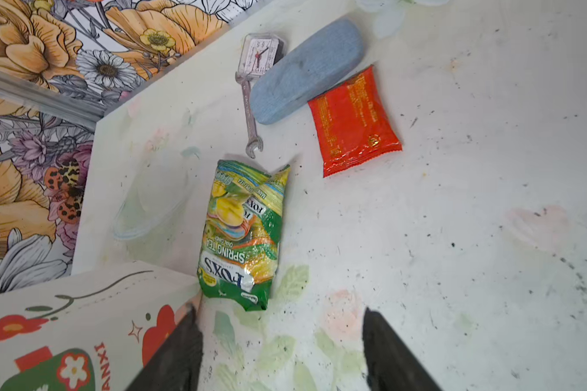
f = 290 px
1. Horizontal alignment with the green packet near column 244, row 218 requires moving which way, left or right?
Left.
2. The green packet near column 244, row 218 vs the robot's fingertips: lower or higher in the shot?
Higher.
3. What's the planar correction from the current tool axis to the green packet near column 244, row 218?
3.9 cm to the left, then 11.8 cm down.
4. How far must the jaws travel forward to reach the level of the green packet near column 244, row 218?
21.2 cm.
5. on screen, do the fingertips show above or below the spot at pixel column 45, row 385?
Above.
